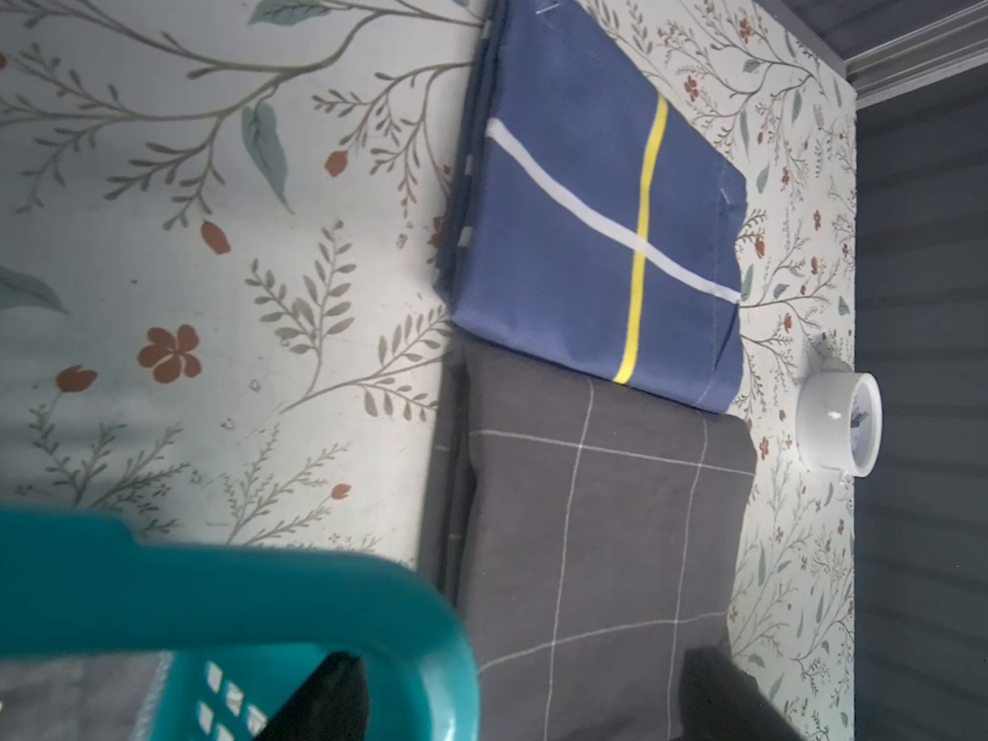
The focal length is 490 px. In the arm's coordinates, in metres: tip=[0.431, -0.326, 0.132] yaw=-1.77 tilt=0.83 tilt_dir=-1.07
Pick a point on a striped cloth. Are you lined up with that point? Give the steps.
Striped cloth: at (594, 219)
Spot straight below the gripper: (326, 553)
Error right in the picture ≈ 0.115 m
Error up in the picture ≈ 0.133 m
Picture right, in the arm's axes = (cos(yaw), sin(yaw)) = (cos(-1.77), sin(-1.77)) = (-0.198, -0.980)
Picture up, in the arm's axes = (-sin(yaw), cos(yaw)) = (0.980, -0.198)
Move = error right × picture right + error up × picture up = 0.115 × (-0.198, -0.980) + 0.133 × (0.980, -0.198) = (0.108, -0.139) m
New position = tip + move = (0.431, -0.326) + (0.108, -0.139) = (0.539, -0.465) m
Length of the move = √(0.108² + (-0.139)²) = 0.176 m
Lined up (within 0.02 m)? 0.176 ≥ 0.02, so no
